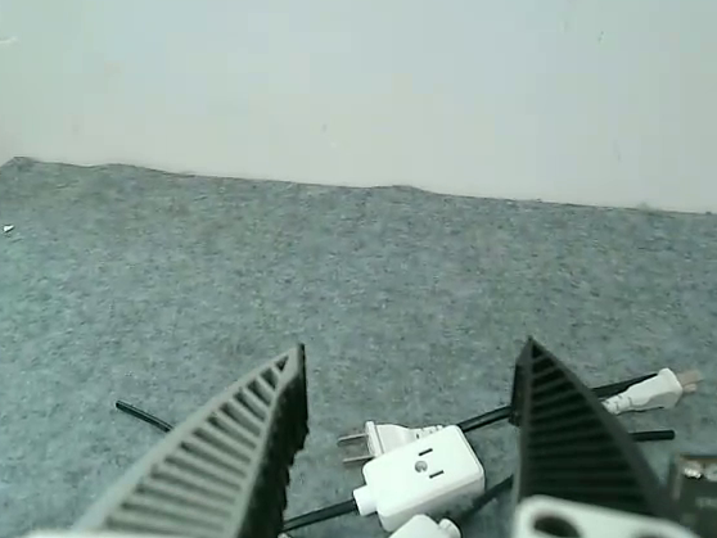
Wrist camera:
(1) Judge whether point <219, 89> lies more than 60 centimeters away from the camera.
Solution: No
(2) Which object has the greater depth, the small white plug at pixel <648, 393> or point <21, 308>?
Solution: Point <21, 308>
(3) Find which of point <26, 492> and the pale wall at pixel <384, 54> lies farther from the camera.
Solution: The pale wall at pixel <384, 54>
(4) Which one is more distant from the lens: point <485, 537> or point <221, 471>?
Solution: Point <485, 537>
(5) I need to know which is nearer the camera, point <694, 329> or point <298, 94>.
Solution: Point <694, 329>
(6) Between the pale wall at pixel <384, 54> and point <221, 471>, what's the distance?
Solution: 38.0 centimeters
